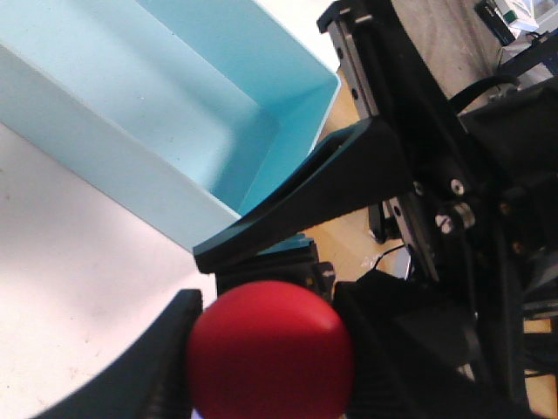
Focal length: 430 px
Depth-wise, of pixel (271,367) and pixel (158,243), the nearer is pixel (271,367).
The camera is separated from pixel (466,136) by 0.149 m.
Of pixel (159,209) and pixel (138,405), the lower depth value goes to pixel (138,405).
Depth comparison of pixel (341,319) and pixel (110,236): the farther is pixel (110,236).
